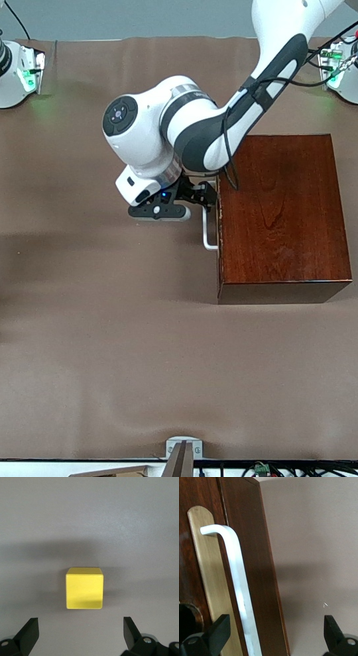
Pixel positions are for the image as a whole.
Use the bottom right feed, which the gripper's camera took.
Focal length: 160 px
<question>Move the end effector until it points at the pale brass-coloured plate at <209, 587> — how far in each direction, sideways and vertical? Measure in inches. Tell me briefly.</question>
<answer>Shift it 2.5 inches to the left and 1.6 inches up.</answer>
